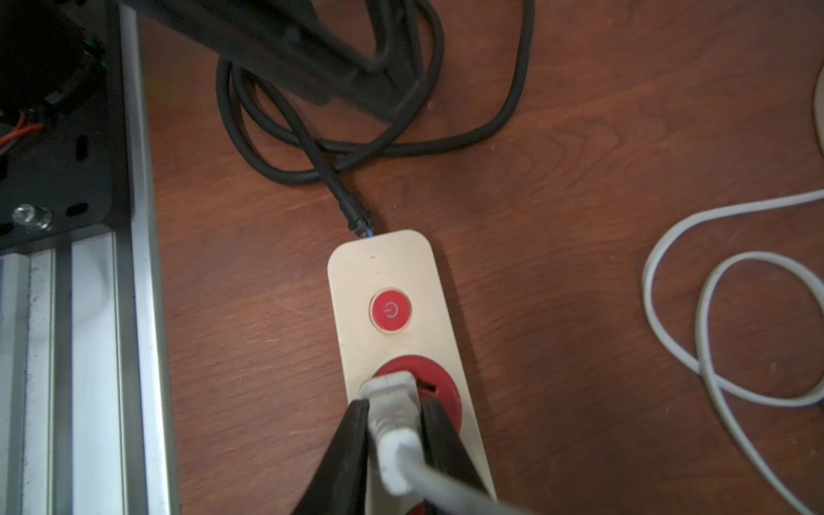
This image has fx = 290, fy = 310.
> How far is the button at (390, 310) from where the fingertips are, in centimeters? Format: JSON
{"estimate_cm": 3.6}
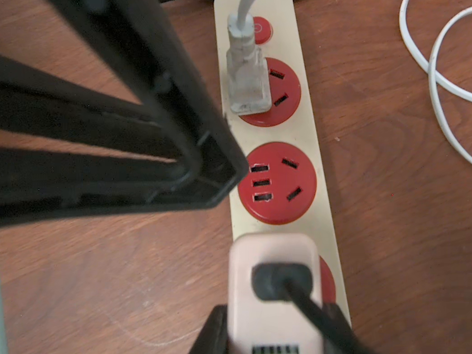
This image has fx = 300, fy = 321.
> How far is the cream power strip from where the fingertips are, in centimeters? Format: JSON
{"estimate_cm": 4.7}
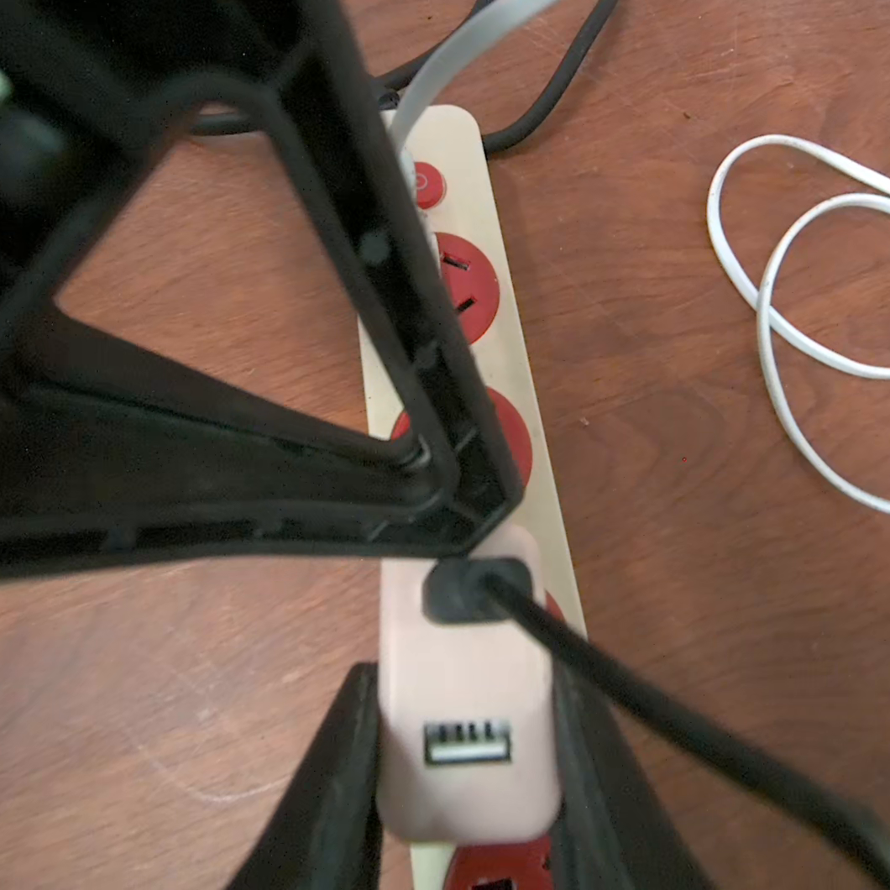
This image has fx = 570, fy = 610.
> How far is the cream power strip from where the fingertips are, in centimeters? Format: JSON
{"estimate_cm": 11.6}
